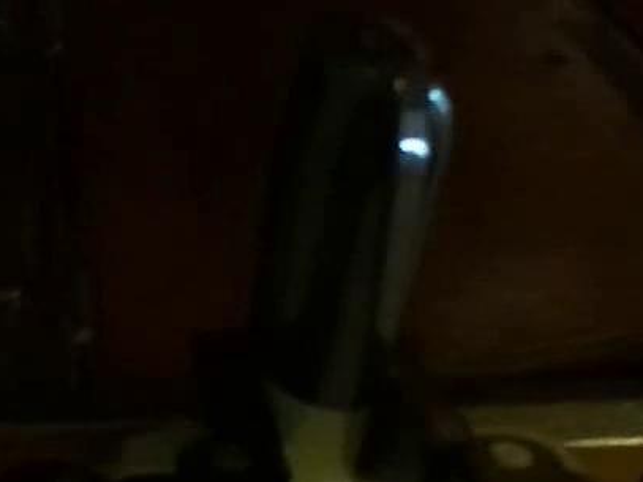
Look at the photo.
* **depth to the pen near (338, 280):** 147 mm
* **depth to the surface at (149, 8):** 385 mm
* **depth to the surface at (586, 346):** 256 mm
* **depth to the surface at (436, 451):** 139 mm
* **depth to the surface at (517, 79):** 349 mm
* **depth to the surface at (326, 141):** 143 mm
